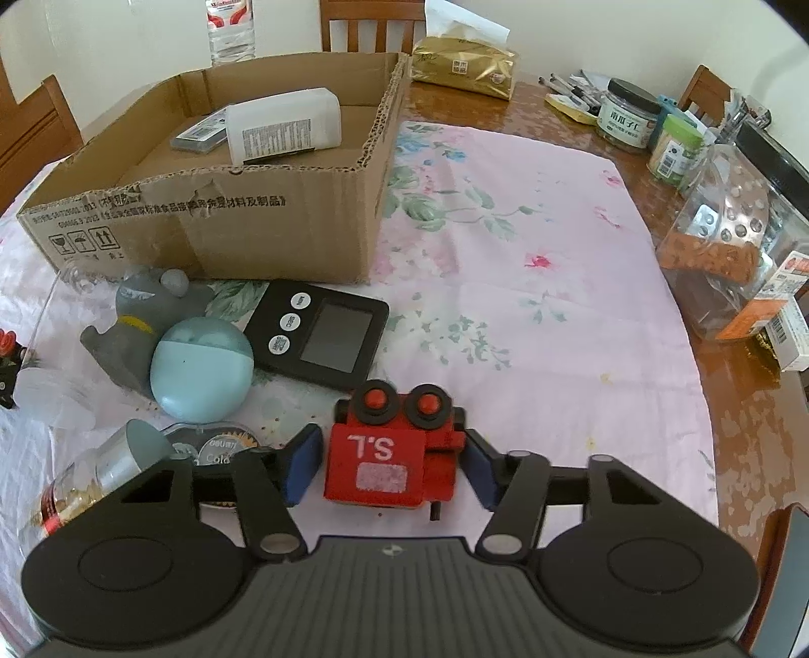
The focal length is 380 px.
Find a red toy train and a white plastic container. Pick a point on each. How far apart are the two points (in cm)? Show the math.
Red toy train: at (394, 448), depth ~ 12.1 cm
White plastic container: at (293, 122), depth ~ 22.5 cm
Gap across the image ~ 20.4 cm
Depth gap = 22.5 - 12.1 = 10.4 cm
Straight-line distance = sqrt(gap across the image**2 + depth gap**2) = sqrt(20.4**2 + 10.4**2) = 22.9 cm
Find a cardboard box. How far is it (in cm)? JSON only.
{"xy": [130, 199], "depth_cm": 14.8}
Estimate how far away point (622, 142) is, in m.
0.336
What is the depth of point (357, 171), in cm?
14.2
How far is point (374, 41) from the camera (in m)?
0.878
